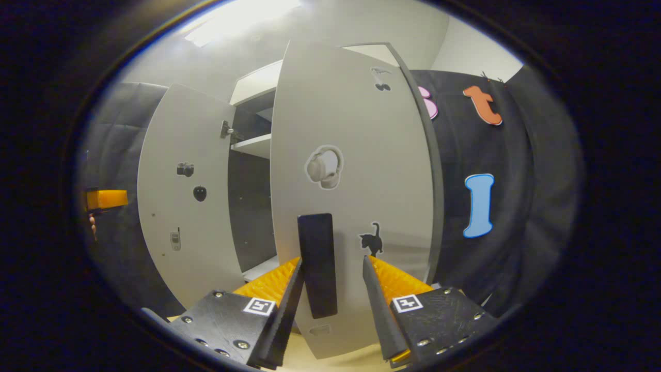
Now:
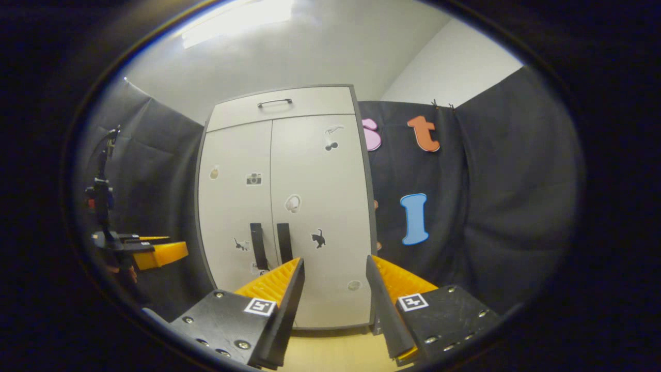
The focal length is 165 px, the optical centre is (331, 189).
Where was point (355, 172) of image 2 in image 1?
[417, 131]
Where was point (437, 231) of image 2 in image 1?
[501, 222]
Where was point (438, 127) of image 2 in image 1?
[495, 99]
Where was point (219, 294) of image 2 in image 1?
on the gripper
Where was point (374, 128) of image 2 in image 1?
[426, 96]
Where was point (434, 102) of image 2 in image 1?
[483, 74]
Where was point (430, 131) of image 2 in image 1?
[489, 103]
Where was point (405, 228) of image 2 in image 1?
[468, 216]
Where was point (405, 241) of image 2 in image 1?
[466, 232]
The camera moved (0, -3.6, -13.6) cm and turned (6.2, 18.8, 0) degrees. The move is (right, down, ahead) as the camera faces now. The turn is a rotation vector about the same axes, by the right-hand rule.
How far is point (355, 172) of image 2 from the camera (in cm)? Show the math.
Match in image 1: (417, 131)
Lens distortion: too large to triangulate
Depth ≈ 43.8 cm
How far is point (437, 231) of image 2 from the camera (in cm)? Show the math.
Match in image 1: (501, 222)
Lens distortion: too large to triangulate
Depth ≈ 79.6 cm
